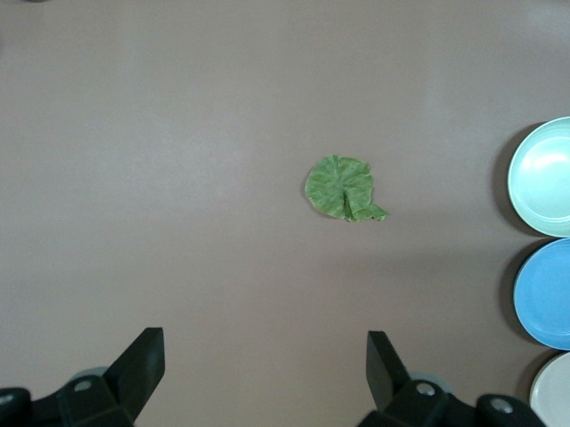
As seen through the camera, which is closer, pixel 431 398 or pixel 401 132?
pixel 431 398

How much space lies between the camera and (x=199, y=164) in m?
0.607

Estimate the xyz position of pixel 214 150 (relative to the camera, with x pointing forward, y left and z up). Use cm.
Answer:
(60.4, 12.9, 11.7)

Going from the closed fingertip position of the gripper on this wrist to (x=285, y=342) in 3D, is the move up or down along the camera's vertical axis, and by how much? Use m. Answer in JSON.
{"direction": "down", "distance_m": 0.165}

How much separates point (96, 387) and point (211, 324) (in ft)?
1.788

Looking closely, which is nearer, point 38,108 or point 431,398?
point 431,398

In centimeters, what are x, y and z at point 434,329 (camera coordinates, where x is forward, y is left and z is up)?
(61.8, -26.3, -20.2)

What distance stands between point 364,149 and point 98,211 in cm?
48.6

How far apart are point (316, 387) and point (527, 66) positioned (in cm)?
67.2

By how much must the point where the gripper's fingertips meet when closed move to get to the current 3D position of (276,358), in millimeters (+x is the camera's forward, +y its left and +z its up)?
(465, 10, -197)

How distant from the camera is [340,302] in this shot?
0.618 metres

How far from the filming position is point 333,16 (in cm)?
58.1

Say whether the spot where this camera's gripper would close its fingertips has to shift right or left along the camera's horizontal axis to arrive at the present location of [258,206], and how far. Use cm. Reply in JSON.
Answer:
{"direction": "left", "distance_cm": 4.1}

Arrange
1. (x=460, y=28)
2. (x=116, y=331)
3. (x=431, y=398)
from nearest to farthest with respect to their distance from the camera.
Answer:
1. (x=431, y=398)
2. (x=460, y=28)
3. (x=116, y=331)

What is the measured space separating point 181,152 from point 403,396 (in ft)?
1.887

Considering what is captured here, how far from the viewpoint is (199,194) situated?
0.611m

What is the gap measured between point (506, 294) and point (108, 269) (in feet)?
2.357

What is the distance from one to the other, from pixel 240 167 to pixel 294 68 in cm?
19.4

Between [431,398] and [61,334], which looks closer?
[431,398]

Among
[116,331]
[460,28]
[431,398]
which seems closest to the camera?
[431,398]

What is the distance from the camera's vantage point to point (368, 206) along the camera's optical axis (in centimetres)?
59.9

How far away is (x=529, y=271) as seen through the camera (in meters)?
0.590

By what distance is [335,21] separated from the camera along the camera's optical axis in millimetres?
582

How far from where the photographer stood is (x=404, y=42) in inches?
22.90

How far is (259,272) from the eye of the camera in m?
0.618

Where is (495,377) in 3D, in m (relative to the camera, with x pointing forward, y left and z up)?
(0.621, -0.378, -0.292)

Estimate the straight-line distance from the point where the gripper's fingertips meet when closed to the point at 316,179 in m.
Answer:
0.459
